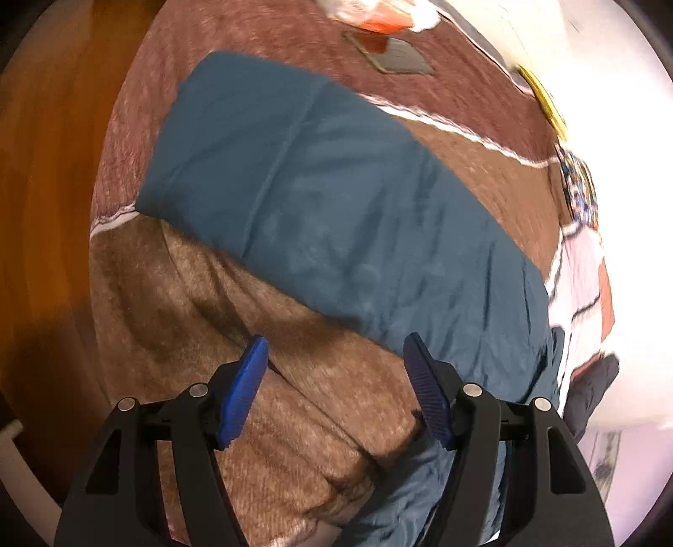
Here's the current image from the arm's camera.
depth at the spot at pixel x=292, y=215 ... 119mm
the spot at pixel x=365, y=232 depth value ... 137mm
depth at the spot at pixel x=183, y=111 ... 102mm
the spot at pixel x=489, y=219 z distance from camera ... 211mm
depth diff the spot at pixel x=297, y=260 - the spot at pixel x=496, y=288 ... -74mm
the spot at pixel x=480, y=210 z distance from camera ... 202mm
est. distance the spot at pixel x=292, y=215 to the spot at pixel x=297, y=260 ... 22mm
